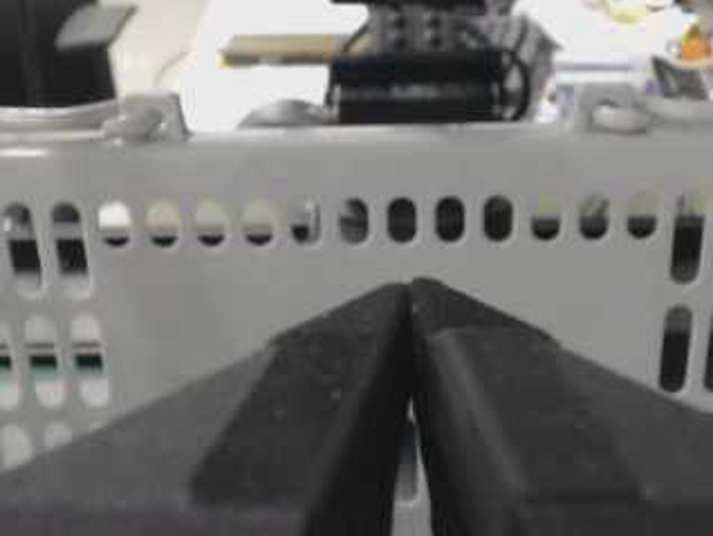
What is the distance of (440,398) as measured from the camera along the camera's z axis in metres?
0.123

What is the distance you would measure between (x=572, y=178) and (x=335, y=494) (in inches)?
14.65

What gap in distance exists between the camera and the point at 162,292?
0.477 meters

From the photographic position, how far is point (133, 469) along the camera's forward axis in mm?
93

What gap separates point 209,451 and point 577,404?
0.028m

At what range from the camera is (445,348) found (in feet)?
0.409

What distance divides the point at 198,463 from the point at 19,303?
0.398 m

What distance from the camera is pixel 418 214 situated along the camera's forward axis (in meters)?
0.462

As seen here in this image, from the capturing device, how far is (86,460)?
9.4 centimetres

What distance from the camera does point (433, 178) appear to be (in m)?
0.457

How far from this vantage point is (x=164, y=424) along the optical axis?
4.04 inches

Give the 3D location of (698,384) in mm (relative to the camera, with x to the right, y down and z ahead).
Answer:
(114, 39, 485)

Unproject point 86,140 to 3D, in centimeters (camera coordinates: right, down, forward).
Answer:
(-8.4, -4.0, 45.6)

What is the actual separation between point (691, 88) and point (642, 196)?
3.010 ft

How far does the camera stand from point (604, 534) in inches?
3.23

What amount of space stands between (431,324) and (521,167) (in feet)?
1.068

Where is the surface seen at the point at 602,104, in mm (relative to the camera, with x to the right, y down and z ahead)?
(78, -52, 462)
